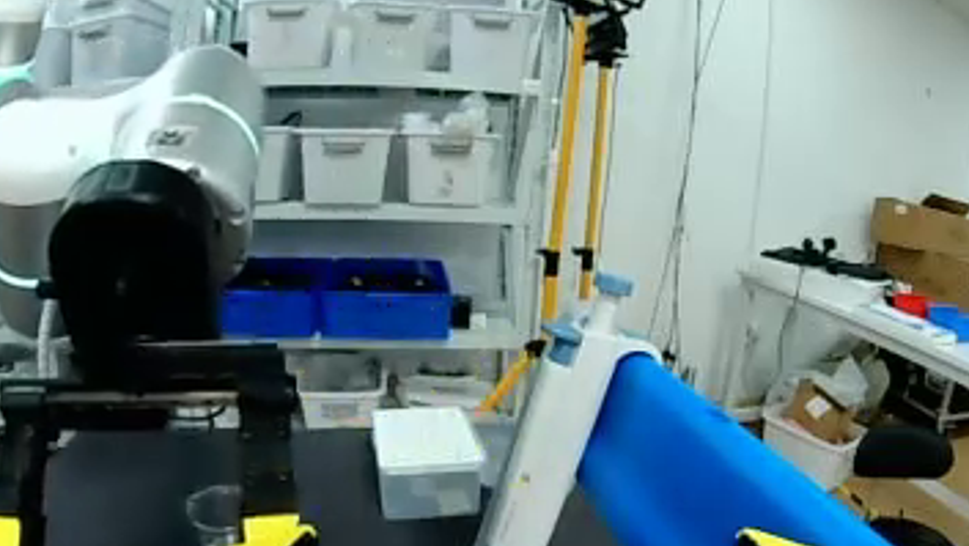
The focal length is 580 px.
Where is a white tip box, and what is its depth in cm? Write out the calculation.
Location: (429, 448)
Opposite edges: (377, 465), (481, 465)
Size in pixels = 481 − 377 = 104 px
Actual size ≈ 10.2 cm
Depth = focal length × actual size / size in pixels = 580 × 10.2 / 104 = 56.9 cm
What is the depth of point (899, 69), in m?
2.664
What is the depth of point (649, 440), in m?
0.227
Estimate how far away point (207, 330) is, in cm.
21.1
